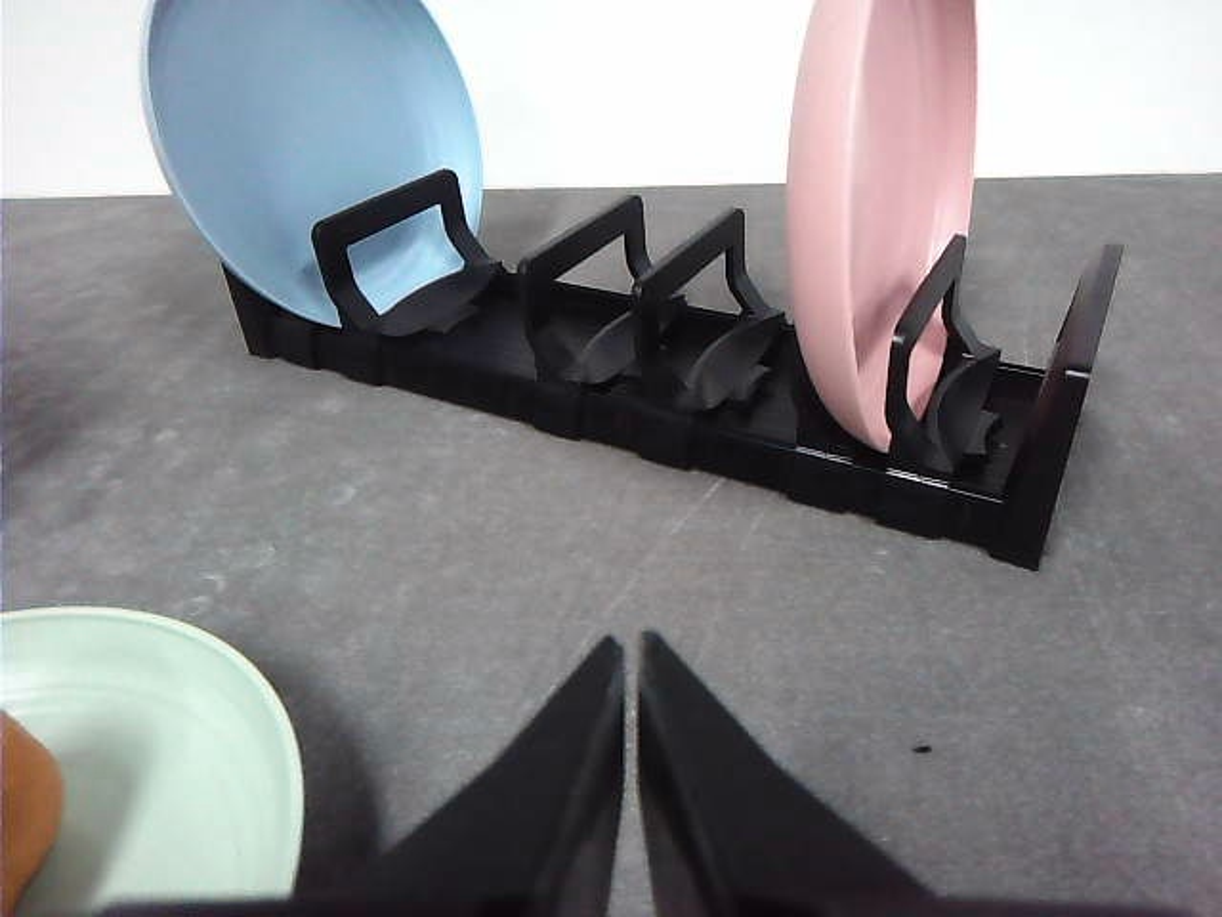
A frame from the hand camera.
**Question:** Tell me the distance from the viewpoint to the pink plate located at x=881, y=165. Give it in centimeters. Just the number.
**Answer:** 35.6

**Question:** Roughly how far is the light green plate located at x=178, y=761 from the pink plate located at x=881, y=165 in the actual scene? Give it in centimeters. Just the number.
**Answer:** 32.9

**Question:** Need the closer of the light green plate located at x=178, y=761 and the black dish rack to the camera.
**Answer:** light green plate

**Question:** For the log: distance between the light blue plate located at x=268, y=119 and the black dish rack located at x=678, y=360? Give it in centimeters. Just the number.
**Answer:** 23.5

